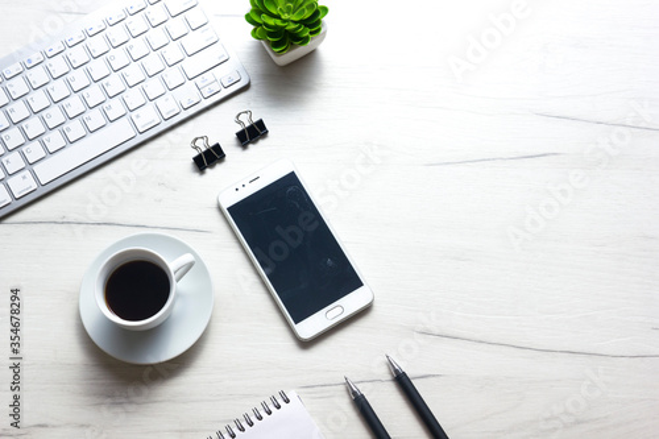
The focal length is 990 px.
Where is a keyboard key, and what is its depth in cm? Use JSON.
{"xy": [83, 150], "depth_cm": 88.5}
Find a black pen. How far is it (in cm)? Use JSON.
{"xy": [417, 401], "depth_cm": 86.0}
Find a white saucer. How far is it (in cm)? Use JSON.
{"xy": [164, 332], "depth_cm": 86.1}
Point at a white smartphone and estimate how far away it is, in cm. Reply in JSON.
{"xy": [294, 249], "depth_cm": 88.3}
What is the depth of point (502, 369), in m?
0.876
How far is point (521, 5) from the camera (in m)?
0.929
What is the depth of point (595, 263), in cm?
89.6
